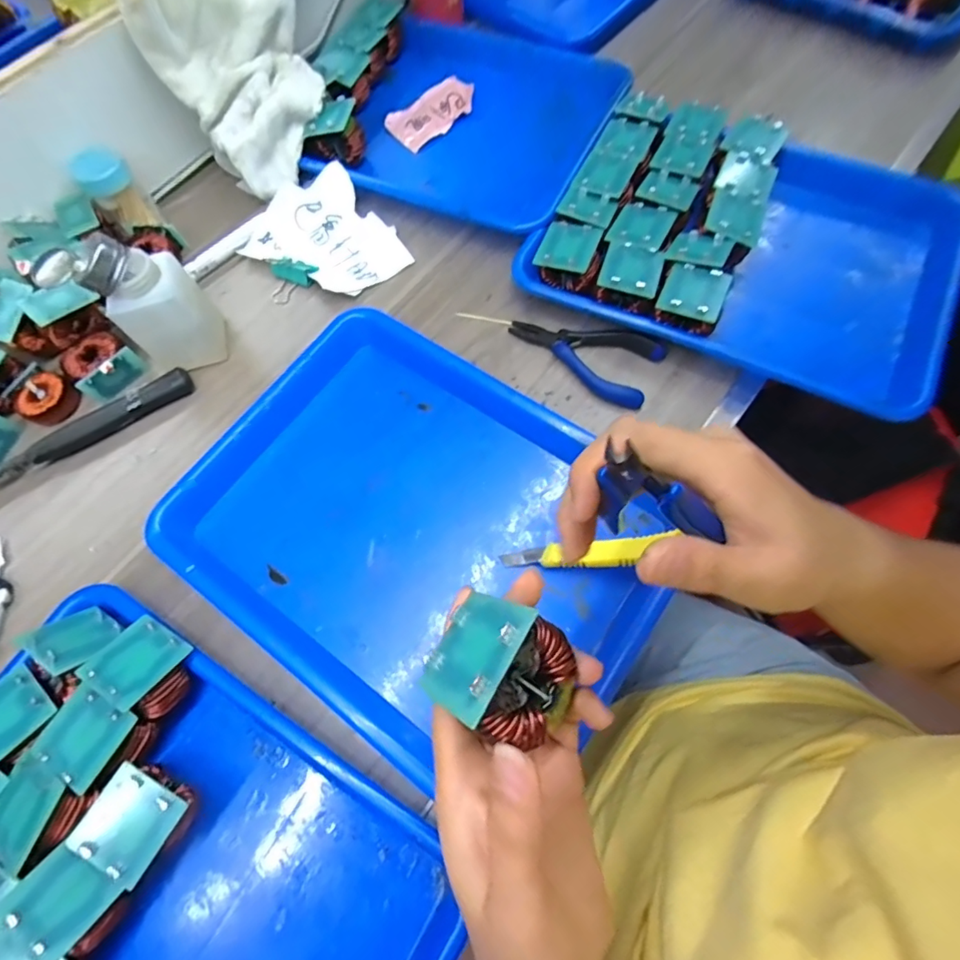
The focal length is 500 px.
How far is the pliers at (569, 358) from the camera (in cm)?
41.4
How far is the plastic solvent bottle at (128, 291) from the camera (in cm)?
40.2
